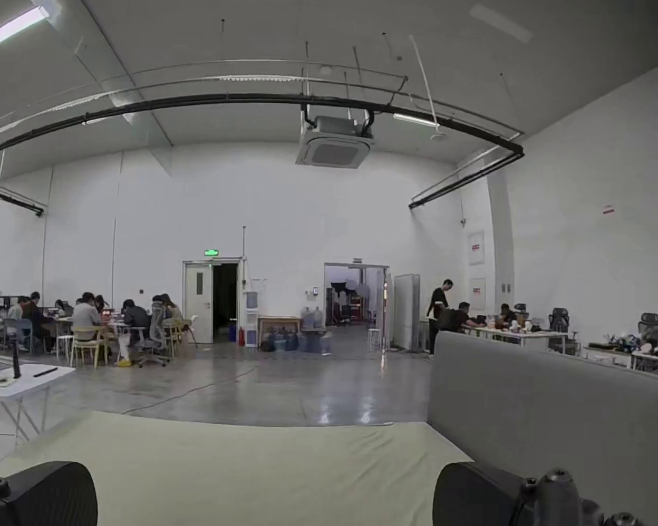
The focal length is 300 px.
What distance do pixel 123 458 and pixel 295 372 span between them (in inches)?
155.61

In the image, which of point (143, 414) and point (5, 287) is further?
point (5, 287)

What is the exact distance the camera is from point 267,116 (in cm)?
639.7

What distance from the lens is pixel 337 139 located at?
4007 mm

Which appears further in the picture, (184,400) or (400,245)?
(400,245)

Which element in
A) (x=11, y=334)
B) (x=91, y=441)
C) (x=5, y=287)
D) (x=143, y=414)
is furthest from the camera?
(x=5, y=287)

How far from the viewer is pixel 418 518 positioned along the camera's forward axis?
0.676 m

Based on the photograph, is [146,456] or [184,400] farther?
[184,400]

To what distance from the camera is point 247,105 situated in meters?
5.889

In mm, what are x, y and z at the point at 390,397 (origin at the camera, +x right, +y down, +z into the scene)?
(835, 1650, 3503)

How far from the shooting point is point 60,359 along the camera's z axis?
11.953 feet

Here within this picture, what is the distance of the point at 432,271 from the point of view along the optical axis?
321.33 inches

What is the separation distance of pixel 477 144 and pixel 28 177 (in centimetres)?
1300.2

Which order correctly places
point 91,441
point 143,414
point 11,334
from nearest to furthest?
point 91,441 → point 143,414 → point 11,334

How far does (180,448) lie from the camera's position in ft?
3.249

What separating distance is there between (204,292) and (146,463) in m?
6.523

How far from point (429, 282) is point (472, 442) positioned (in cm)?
737.7

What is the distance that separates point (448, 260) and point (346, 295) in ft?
10.351

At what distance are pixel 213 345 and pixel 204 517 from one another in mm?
6538

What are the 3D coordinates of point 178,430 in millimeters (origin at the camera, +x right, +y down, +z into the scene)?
(-711, 806, 1154)

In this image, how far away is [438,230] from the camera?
27.440ft

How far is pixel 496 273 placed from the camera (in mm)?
7132

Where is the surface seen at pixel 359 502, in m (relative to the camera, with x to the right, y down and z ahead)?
(0.144, 0.761, 0.767)
